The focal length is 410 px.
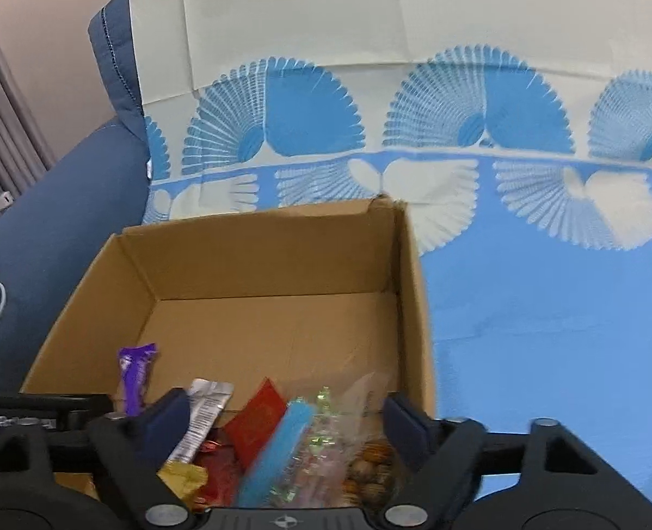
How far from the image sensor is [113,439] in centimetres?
7.4

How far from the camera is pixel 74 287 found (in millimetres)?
414

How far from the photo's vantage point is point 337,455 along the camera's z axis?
0.240 m

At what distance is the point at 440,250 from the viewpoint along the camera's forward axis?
467 millimetres

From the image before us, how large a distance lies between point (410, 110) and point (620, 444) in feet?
1.524

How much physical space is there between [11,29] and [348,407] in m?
1.116

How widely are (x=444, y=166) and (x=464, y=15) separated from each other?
22.5 centimetres

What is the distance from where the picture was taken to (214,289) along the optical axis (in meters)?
0.419

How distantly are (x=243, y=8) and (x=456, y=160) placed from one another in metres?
0.369

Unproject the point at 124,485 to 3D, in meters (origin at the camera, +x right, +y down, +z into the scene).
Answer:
(-0.035, 0.039, 0.058)

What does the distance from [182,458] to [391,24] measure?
56.1cm

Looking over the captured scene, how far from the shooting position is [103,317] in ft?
1.129

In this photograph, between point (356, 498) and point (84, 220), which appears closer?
point (356, 498)

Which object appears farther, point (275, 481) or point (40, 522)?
point (275, 481)

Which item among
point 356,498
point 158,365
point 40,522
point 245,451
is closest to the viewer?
point 40,522

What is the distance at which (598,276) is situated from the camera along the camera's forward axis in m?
0.387

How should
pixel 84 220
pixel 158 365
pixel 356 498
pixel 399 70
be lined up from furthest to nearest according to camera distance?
1. pixel 399 70
2. pixel 84 220
3. pixel 158 365
4. pixel 356 498

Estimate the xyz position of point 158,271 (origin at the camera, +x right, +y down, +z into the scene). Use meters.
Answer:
(-0.177, 0.005, 0.408)

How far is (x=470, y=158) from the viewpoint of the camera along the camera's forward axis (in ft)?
1.688

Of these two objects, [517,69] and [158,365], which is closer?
[158,365]

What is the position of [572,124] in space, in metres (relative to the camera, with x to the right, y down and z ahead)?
(0.355, -0.207, 0.482)

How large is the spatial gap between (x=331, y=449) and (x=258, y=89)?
47.6cm

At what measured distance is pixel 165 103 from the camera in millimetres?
564
